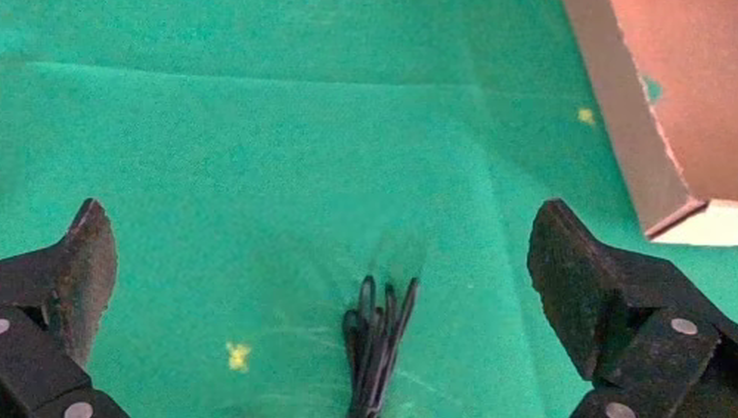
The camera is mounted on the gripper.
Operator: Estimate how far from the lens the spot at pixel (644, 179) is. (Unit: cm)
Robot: I'd estimate 42.1 centimetres.
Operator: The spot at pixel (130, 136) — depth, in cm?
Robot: About 36.1 centimetres.
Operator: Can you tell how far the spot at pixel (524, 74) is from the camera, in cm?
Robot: Close to 46.9 centimetres.
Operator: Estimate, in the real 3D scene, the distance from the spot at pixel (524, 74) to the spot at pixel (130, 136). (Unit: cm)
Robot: Straight line: 27.5 centimetres.
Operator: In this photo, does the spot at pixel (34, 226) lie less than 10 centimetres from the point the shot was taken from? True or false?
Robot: false
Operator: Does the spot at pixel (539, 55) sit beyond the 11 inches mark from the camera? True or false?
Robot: true
